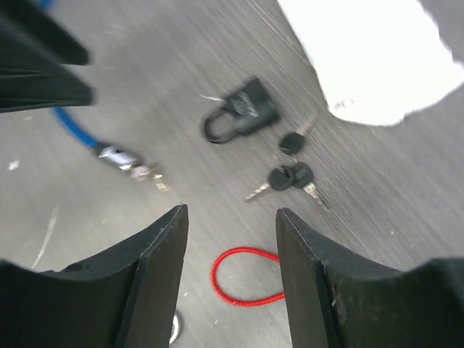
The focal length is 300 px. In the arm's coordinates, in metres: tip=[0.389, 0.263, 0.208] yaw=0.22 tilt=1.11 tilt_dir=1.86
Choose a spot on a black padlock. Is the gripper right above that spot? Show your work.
Black padlock: at (240, 111)
Spot straight below the gripper: (259, 232)
Gap right in the picture ≈ -0.017 m
Gap up in the picture ≈ 0.132 m
Picture right, in the arm's axes = (cos(yaw), sin(yaw)) = (cos(0.22), sin(0.22)) = (0.976, 0.218)
Picture up, in the arm's axes = (-sin(yaw), cos(yaw)) = (-0.218, 0.976)
Move = gap right × picture right + gap up × picture up = -0.017 × (0.976, 0.218) + 0.132 × (-0.218, 0.976) = (-0.045, 0.125) m
Target = tip + move = (0.389, 0.263) + (-0.045, 0.125) = (0.344, 0.388) m
Distance to move = √((-0.045)² + 0.125²) = 0.133 m
Lined up (within 0.02 m)? 0.133 ≥ 0.02, so no
